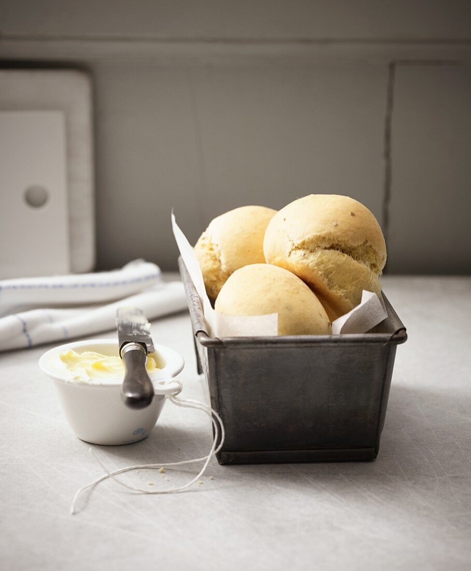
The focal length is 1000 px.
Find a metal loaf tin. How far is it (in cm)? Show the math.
Position in the image: (296, 390)
Opposite edges: (199, 371), (386, 400)
Apparent size = √((386 - 199)² + (400 - 371)²) = 189 px
Physical size ≈ 10.6 cm
Distance = focal length × physical size / apparent size = 1000 × 10.6 / 189 = 56.1 cm
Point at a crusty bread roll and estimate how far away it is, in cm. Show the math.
Position in the image: (328, 247)
Opposite edges: (281, 209), (379, 291)
Apparent size = √((379 - 281)² + (291 - 209)²) = 128 px
Physical size ≈ 7.6 cm
Distance = focal length × physical size / apparent size = 1000 × 7.6 / 128 = 59.4 cm
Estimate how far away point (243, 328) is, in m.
0.553
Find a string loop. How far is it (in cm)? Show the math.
Position in the image: (156, 466)
Opposite edges: (70, 510), (221, 421)
Apparent size = √((221 - 70)² + (510 - 421)²) = 175 px
Physical size ≈ 10.0 cm
Distance = focal length × physical size / apparent size = 1000 × 10.0 / 175 = 57.1 cm
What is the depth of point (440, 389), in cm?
70.8
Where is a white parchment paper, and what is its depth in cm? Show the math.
Position in the image: (269, 321)
Opposite edges: (196, 289), (370, 328)
Apparent size = √((370 - 196)² + (328 - 289)²) = 178 px
Physical size ≈ 10.3 cm
Distance = focal length × physical size / apparent size = 1000 × 10.3 / 178 = 57.9 cm
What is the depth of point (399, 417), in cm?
65.6
